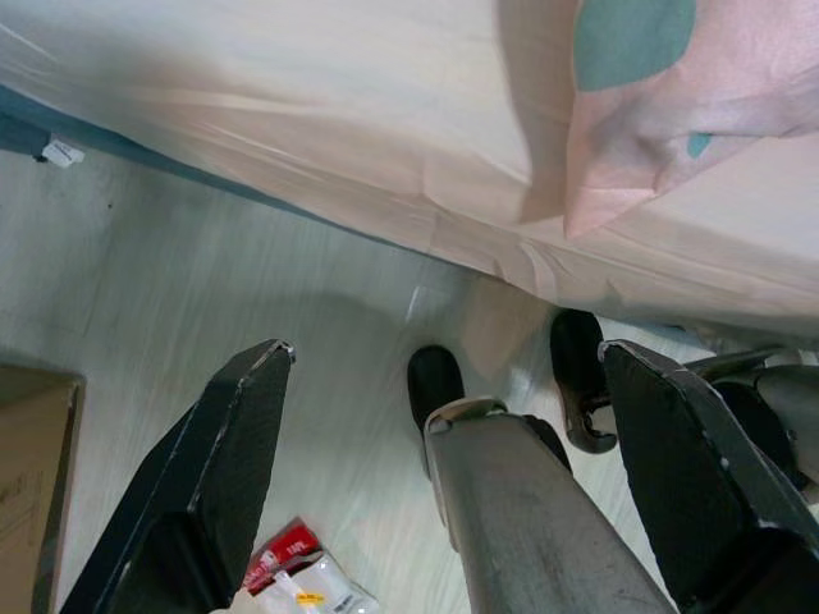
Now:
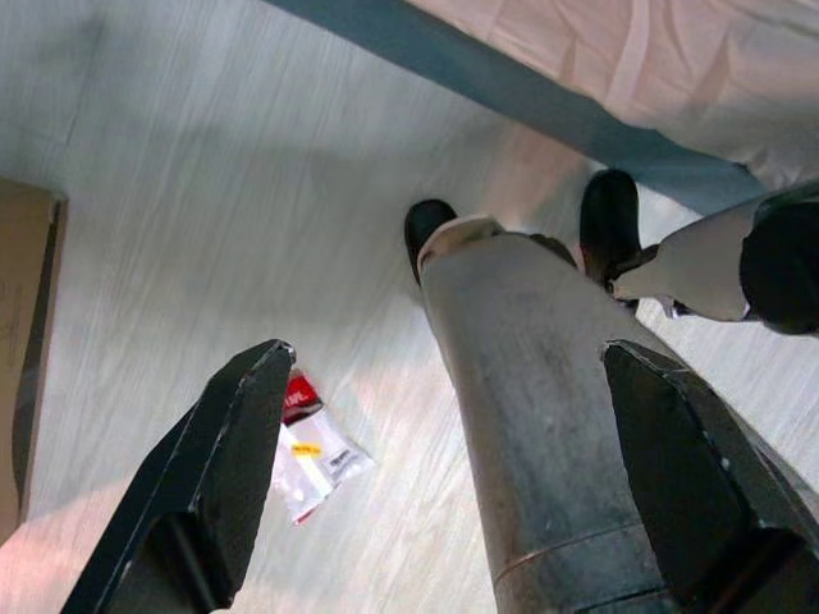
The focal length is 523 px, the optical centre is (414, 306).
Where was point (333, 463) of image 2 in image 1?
[337, 609]
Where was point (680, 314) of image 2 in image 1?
hidden
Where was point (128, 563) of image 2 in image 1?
on the gripper
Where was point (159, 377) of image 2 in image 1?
hidden
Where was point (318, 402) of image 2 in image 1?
[319, 549]
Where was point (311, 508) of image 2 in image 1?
out of view
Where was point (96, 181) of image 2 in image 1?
[110, 362]
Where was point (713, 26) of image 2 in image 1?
[597, 272]
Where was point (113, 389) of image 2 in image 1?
hidden
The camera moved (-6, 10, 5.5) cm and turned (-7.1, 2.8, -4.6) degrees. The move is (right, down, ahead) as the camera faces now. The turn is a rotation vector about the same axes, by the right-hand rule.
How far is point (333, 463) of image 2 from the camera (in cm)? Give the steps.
Match in image 1: (337, 609)
Lens distortion: small
Corrected for the turn = (337, 609) rotated by (7.1, -2.8, 4.6) degrees = (296, 523)
Disparity in y = 523 − 463 = 60 px
Pixels from centre = 523 − 306 = 217 px
Depth = (focal length × move down − pixels from centre × move ahead) / disparity = (523 × 10 − 217 × 5.5) / 60 = (5230 − 1193.5) / 60 = 4036.5 / 60 = 67.3 cm
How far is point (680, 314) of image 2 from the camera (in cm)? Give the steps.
Match in image 1: hidden, so can't triangulate
Estimated depth ≈ 52.1 cm
